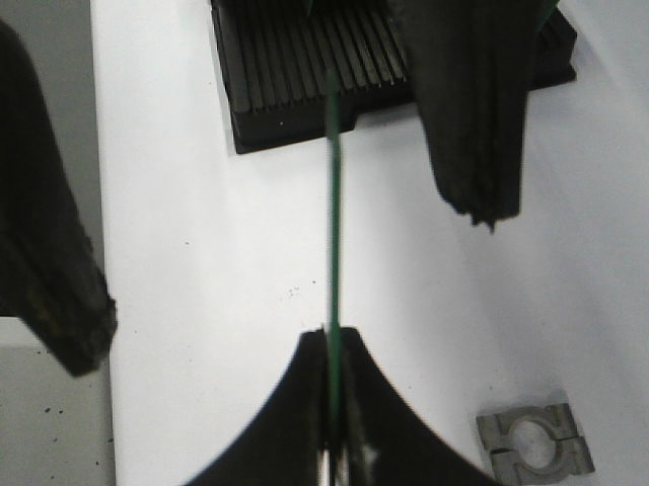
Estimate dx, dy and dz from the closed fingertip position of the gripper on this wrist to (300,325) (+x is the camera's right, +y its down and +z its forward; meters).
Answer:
(-0.016, 0.029, 0.207)

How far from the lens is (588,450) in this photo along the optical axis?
27.5cm

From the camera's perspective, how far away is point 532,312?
0.317m

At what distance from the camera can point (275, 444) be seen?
71mm

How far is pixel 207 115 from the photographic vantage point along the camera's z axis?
15.59 inches

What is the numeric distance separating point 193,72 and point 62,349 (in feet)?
1.216

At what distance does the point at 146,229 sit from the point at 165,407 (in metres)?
0.124

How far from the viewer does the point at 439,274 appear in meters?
0.331

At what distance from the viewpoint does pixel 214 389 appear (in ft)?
1.019

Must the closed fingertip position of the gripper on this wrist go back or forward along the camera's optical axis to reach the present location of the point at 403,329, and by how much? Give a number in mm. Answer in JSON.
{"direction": "forward", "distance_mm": 202}

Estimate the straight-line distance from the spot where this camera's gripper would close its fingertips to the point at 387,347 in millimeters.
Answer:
206

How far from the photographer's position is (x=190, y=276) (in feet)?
1.120

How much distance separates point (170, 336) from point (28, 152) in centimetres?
26.9

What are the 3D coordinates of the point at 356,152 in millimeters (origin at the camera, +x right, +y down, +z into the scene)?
(26, -59, 374)

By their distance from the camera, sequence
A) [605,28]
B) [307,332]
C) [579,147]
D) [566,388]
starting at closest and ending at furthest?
[307,332]
[566,388]
[579,147]
[605,28]

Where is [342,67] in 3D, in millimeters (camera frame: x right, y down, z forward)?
(15, -121, 368)

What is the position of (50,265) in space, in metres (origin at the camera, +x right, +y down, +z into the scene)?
(-0.041, 0.005, 0.077)

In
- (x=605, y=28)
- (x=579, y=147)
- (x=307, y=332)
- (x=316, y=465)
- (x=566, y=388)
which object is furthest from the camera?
(x=605, y=28)

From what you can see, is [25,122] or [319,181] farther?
[319,181]

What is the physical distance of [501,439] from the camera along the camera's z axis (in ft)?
0.912

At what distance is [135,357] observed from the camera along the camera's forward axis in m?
0.321

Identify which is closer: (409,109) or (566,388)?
(566,388)

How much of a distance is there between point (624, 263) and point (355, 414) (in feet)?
1.026

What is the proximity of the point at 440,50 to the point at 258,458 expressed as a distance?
0.235 feet

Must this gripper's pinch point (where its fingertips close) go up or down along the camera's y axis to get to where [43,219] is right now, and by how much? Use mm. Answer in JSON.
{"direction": "up", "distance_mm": 34}

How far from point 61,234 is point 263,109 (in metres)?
0.288
